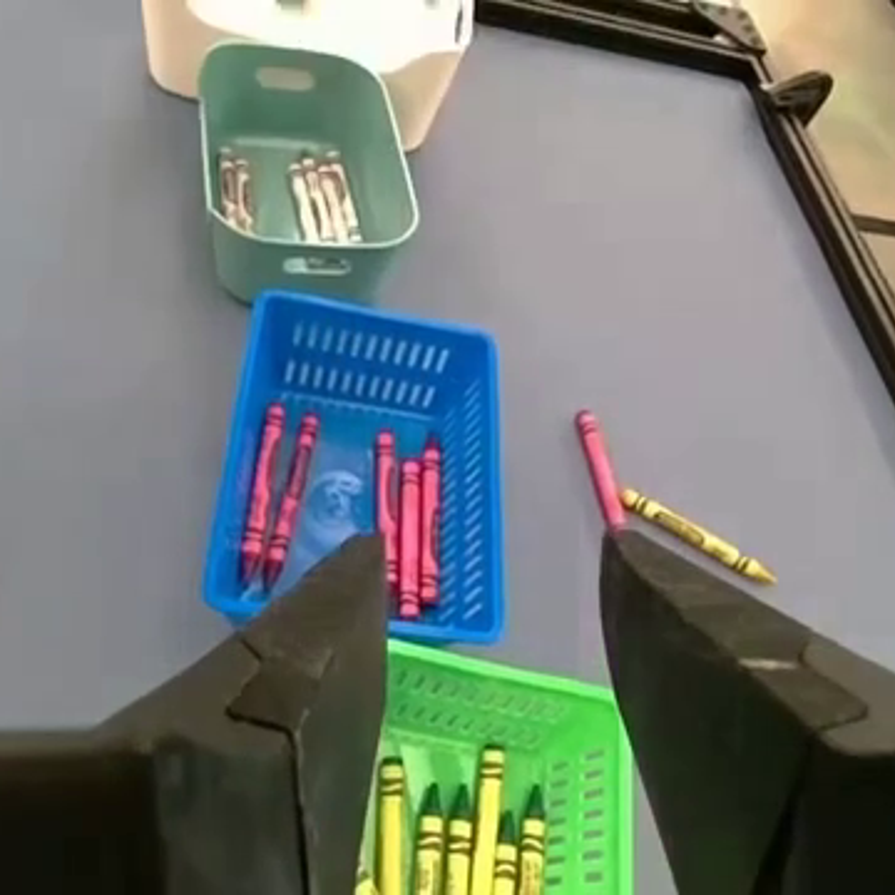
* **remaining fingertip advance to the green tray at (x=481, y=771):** 6 inches
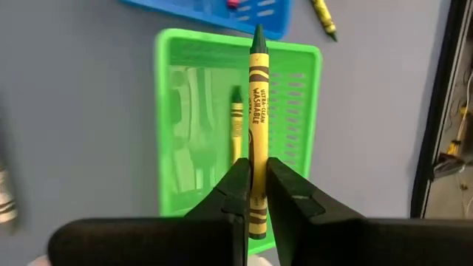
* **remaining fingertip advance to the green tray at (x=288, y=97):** 4 inches
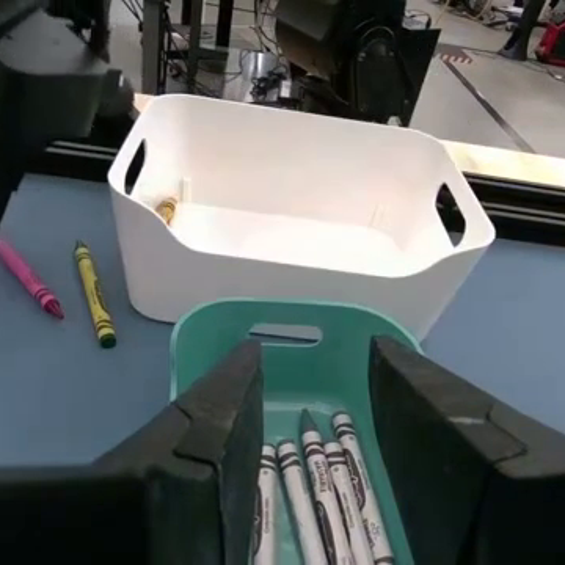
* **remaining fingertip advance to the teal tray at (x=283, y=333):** 5 inches
